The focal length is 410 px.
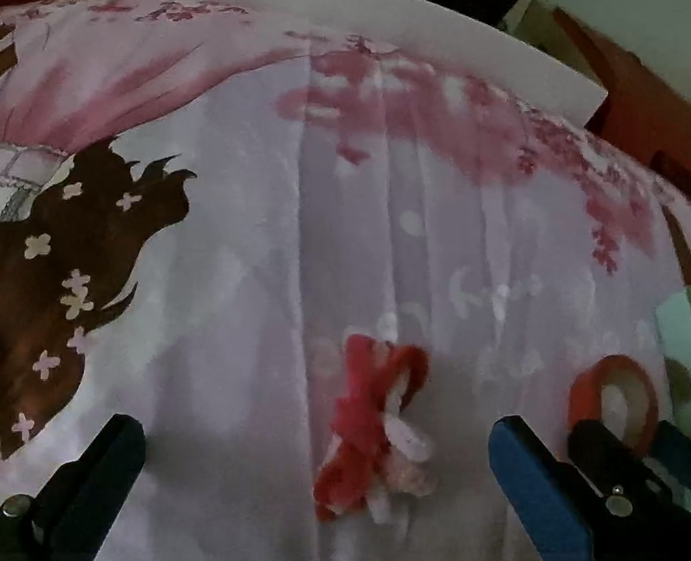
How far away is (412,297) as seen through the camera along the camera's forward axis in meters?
0.163

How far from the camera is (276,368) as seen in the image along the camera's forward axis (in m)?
0.133

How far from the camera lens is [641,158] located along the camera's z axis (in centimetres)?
37.4

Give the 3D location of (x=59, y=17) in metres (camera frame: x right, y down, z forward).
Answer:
(-0.220, -0.216, 0.216)

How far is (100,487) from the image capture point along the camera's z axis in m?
0.074

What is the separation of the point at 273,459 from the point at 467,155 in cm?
19.1

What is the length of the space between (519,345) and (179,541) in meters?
0.152

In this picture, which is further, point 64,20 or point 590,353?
point 64,20

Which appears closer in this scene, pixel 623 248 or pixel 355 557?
pixel 355 557

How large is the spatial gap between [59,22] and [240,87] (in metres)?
0.185

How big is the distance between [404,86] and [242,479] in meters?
0.241

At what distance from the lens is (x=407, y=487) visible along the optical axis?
0.344 feet

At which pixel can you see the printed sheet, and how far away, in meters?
[250, 244], 0.154 meters

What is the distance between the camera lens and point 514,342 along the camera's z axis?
0.167 meters

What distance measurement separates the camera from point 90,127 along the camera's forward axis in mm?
165

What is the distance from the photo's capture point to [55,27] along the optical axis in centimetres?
20.8

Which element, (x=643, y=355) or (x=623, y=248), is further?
(x=623, y=248)

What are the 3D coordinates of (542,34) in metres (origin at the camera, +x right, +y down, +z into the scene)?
(0.274, -0.338, 0.441)
